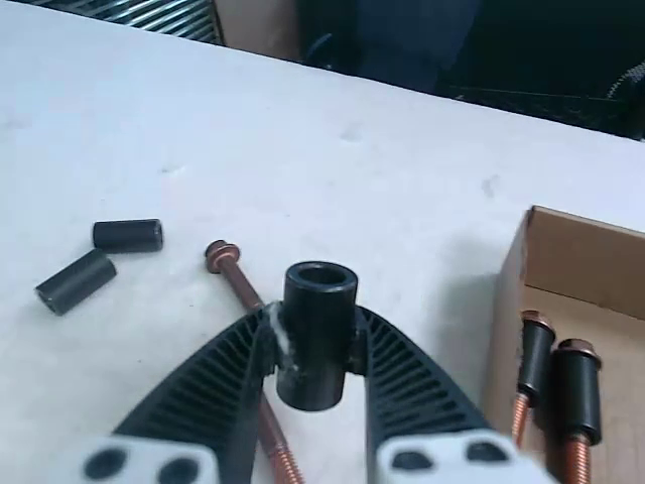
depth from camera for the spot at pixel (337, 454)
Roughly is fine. about 19 cm
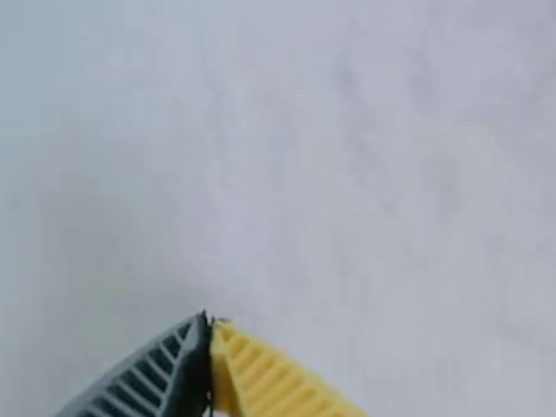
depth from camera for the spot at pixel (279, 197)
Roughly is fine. about 20 cm
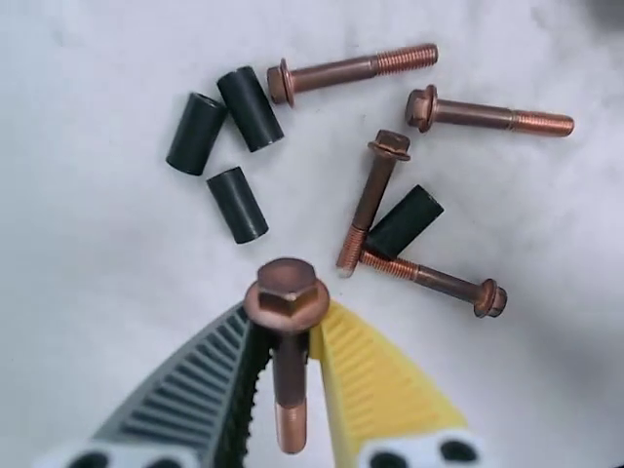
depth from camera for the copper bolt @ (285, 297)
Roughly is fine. about 11 cm
